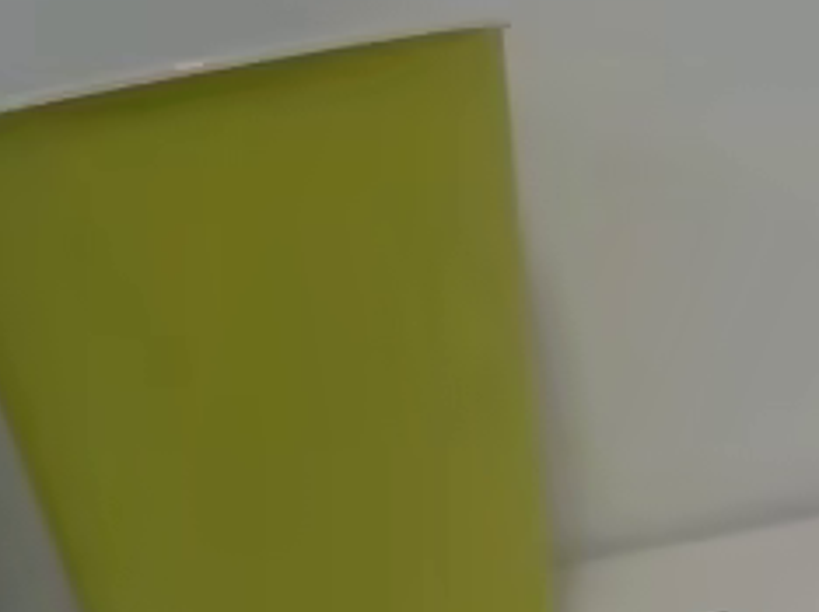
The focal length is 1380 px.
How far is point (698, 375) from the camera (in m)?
0.610
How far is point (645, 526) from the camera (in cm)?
63.2
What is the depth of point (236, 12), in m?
0.541
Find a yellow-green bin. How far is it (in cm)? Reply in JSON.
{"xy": [278, 414], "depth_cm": 40.7}
